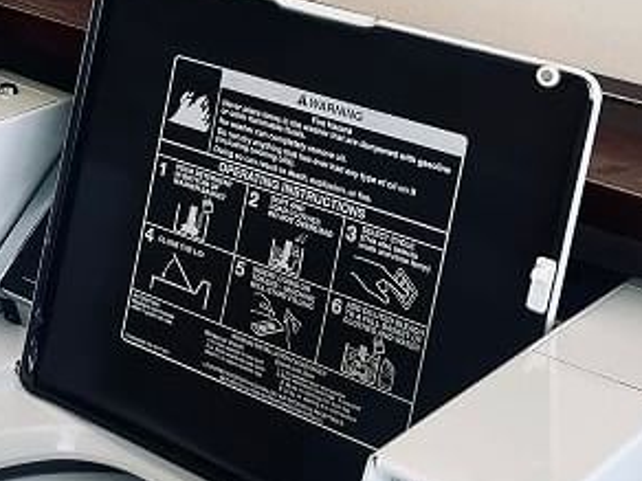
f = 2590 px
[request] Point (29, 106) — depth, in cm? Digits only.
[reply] 302
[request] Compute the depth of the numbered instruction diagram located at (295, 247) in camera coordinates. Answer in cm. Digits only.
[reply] 270
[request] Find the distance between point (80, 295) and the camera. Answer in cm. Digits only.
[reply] 287
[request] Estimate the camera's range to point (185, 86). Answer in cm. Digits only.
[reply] 282
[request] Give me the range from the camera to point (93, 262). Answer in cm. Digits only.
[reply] 287
